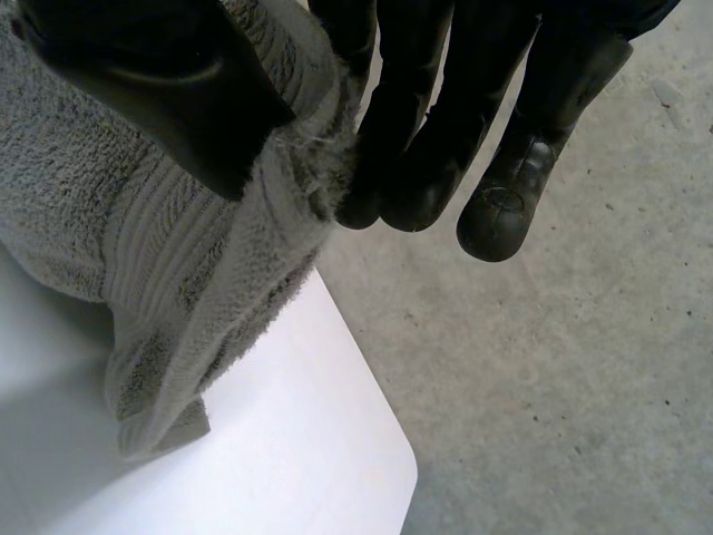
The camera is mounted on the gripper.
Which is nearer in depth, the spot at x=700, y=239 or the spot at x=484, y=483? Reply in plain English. It's the spot at x=700, y=239.
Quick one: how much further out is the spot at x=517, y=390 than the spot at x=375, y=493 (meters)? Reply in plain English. The spot at x=517, y=390 is farther by 0.097 m.
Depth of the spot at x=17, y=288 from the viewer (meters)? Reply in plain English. Close to 0.309 m.
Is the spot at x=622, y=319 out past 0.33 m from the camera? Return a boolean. True
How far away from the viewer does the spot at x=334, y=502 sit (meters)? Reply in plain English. It's about 0.501 m away.
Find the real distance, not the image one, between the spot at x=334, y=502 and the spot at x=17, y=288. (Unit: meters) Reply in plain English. Straight line: 0.388 m.
